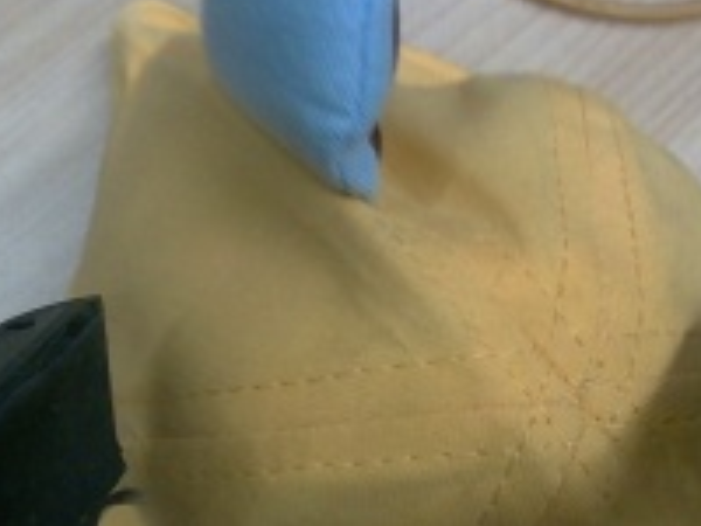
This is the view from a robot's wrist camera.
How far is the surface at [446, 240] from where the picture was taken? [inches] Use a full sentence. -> Measured from the camera, the surface at [446, 240] is 3.4 in away.
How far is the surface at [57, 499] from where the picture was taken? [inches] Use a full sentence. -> Measured from the camera, the surface at [57, 499] is 3.1 in away.
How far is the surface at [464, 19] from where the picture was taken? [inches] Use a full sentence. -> Measured from the camera, the surface at [464, 19] is 9.3 in away.
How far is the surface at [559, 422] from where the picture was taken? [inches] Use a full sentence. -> Measured from the camera, the surface at [559, 422] is 3.2 in away.
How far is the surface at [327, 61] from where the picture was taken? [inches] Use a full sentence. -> Measured from the camera, the surface at [327, 61] is 3.4 in away.
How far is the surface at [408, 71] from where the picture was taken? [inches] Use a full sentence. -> Measured from the camera, the surface at [408, 71] is 9.0 in away.
